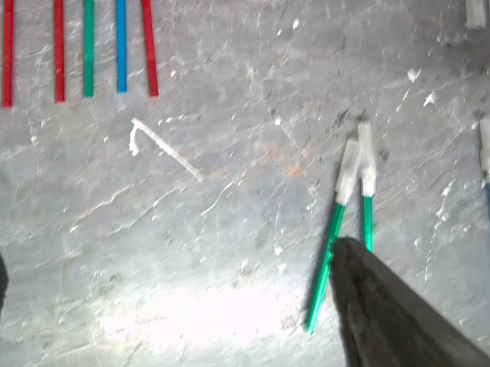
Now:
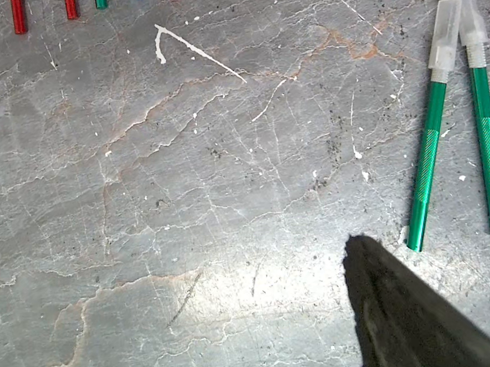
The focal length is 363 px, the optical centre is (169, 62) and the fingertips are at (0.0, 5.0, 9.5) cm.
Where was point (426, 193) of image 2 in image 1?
[322, 286]
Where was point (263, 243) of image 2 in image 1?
[195, 319]
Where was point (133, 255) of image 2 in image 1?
[82, 324]
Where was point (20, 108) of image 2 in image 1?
out of view
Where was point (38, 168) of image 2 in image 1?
[3, 236]
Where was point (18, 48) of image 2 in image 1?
[0, 119]
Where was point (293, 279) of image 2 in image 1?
[215, 351]
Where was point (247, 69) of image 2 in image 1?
[203, 170]
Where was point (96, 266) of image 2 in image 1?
[46, 333]
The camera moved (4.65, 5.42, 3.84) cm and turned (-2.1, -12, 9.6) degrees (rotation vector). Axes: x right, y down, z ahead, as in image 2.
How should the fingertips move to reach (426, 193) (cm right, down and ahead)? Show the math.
Match in image 1: (322, 286)
Lens distortion: small, but non-square pixels can throw off triangulation
Depth ≈ 21.1 cm
Right of the camera ≈ 15.0 cm
Down from the camera ≈ 7.2 cm
From the fingertips = (right, down, depth) − fingertips = (15.0, 7.2, 21.1) − (0.0, 5.0, 9.5) = (15.0, 2.2, 11.6) cm
Between the fingers? no
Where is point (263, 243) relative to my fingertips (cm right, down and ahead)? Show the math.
Match in image 1: (195, 319)
Lens distortion: small, but non-square pixels can throw off triangulation
Depth ≈ 22.6 cm
Right of the camera ≈ 5.9 cm
Down from the camera ≈ 10.6 cm
From the fingertips = (right, down, depth) − fingertips = (5.9, 10.6, 22.6) − (0.0, 5.0, 9.5) = (5.9, 5.6, 13.1) cm
Between the fingers? no
